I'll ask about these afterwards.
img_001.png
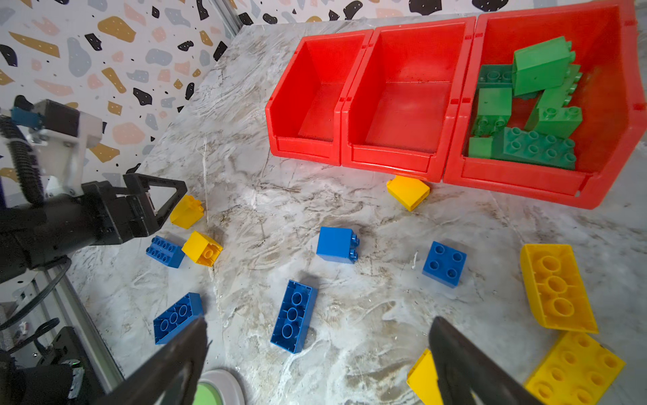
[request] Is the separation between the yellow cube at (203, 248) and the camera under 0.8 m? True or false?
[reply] true
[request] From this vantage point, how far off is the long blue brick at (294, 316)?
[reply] approx. 0.260 m
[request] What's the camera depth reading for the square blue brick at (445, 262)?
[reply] approx. 0.224 m
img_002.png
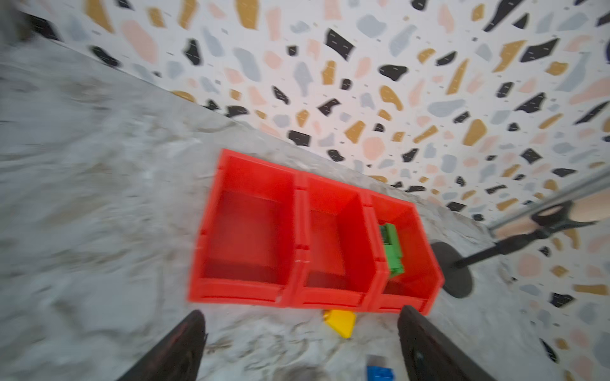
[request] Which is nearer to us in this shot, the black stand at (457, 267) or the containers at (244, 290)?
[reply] the containers
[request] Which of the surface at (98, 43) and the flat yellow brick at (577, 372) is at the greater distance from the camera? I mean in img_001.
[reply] the surface at (98, 43)
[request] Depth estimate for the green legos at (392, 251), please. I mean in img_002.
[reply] approx. 0.366 m
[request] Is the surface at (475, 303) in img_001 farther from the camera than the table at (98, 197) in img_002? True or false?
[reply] false
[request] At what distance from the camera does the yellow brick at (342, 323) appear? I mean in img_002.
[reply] approx. 0.303 m
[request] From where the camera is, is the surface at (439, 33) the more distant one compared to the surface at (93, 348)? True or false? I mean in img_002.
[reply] true
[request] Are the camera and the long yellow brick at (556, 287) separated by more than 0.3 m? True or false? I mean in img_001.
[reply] false
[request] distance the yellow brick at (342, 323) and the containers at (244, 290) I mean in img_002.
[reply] approx. 0.150 m
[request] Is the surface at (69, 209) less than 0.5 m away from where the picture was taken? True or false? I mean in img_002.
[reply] true
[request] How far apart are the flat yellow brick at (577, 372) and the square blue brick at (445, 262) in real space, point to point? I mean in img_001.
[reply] approx. 0.110 m
